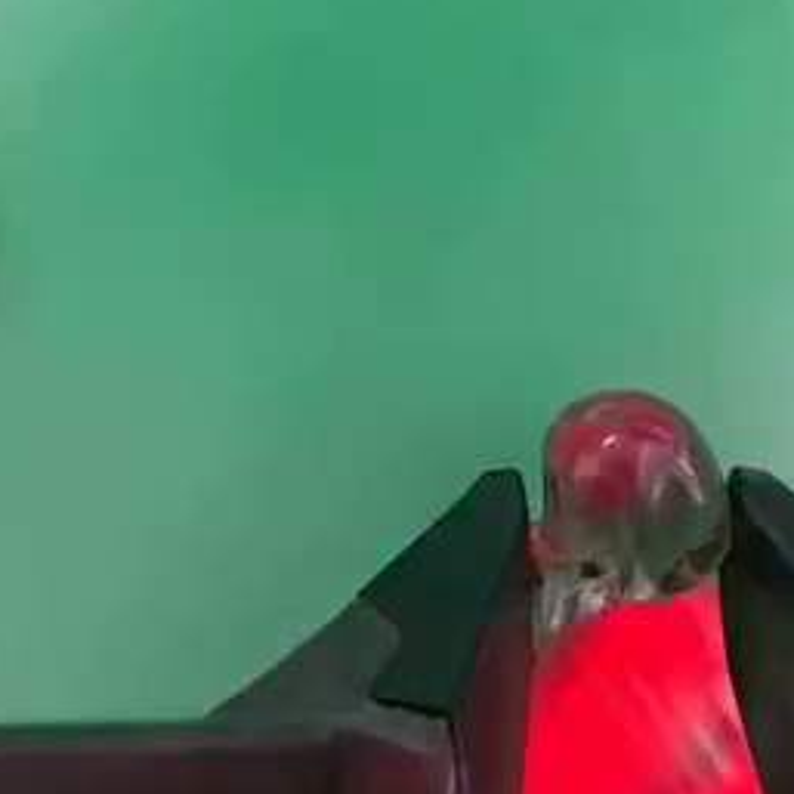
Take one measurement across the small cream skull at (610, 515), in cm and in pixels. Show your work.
True span ≈ 1.7 cm
Edges: (544, 518), (726, 512)
Apparent span = √((726 - 544)² + (518 - 512)²) = 182 px
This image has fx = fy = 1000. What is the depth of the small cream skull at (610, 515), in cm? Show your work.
Distance = focal length × true span / apparent span = 1000 × 1.7 / 182 = 9.3 cm
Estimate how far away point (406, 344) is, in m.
0.17
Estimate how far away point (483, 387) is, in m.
0.18
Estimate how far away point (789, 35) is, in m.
0.19
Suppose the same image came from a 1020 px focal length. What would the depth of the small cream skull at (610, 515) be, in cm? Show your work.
Distance = focal length × true span / apparent span = 1020 × 1.7 / 182 = 9.5 cm
